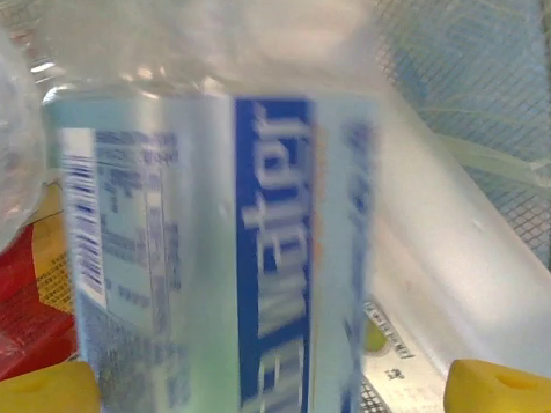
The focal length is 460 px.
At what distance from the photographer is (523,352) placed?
12.2 cm

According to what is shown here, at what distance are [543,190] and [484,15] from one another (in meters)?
0.073

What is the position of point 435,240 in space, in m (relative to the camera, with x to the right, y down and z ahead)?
(0.043, 0.009, 0.124)

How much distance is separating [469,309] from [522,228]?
3.52 inches

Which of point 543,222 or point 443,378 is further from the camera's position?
point 543,222

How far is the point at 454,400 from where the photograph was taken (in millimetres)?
90

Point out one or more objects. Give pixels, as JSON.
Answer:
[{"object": "blue label", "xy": [214, 273]}]

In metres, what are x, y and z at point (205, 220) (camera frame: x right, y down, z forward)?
(-0.012, 0.002, 0.075)

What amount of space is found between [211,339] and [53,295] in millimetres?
97

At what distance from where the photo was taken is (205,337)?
7.8 cm

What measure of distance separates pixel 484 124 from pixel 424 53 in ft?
0.130

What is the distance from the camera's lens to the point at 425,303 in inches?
4.88

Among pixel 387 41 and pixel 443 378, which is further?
pixel 387 41

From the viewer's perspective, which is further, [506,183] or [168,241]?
[506,183]

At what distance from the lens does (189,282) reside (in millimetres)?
77

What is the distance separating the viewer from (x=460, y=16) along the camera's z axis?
17.2 cm

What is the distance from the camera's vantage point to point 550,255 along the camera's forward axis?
18.9cm

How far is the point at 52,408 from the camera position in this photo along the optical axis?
0.244ft
